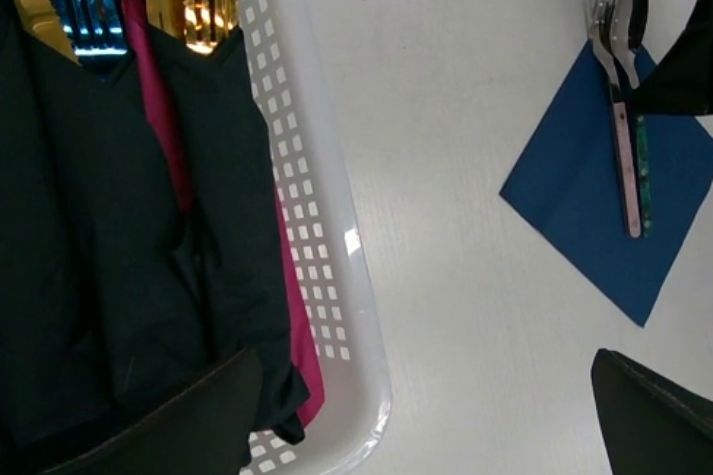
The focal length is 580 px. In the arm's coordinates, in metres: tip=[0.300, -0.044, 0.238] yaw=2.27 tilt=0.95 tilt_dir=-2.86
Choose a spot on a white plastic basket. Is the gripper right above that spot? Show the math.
White plastic basket: at (325, 303)
Spot straight below the gripper: (284, 323)
Gap right in the picture: about 0.023 m
Gap up in the picture: about 0.008 m
Picture right, in the arm's axes = (cos(yaw), sin(yaw)) = (cos(2.27), sin(2.27)) = (-0.644, 0.765)
Picture up, in the arm's axes = (-sin(yaw), cos(yaw)) = (-0.765, -0.644)
Move = gap right * picture right + gap up * picture up = 0.023 * (-0.644, 0.765) + 0.008 * (-0.765, -0.644) = (-0.021, 0.012) m
New position = tip + move = (0.300, -0.044) + (-0.021, 0.012) = (0.279, -0.032) m
Length of the move = sqrt((-0.021)^2 + 0.012^2) = 0.024 m
Lined up (within 0.02 m)? 0.024 >= 0.02, so no
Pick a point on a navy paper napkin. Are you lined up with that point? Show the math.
Navy paper napkin: at (661, 230)
Spot straight below the gripper: (284, 323)
Gap right in the picture: about 0.374 m
Gap up in the picture: about 0.061 m
Picture right, in the arm's axes = (cos(yaw), sin(yaw)) = (cos(2.27), sin(2.27)) = (-0.644, 0.765)
Picture up, in the arm's axes = (-sin(yaw), cos(yaw)) = (-0.765, -0.644)
Move = gap right * picture right + gap up * picture up = 0.374 * (-0.644, 0.765) + 0.061 * (-0.765, -0.644) = (-0.288, 0.247) m
New position = tip + move = (0.300, -0.044) + (-0.288, 0.247) = (0.012, 0.203) m
Length of the move = sqrt((-0.288)^2 + 0.247^2) = 0.379 m
Lined up (within 0.02 m)? 0.379 >= 0.02, so no
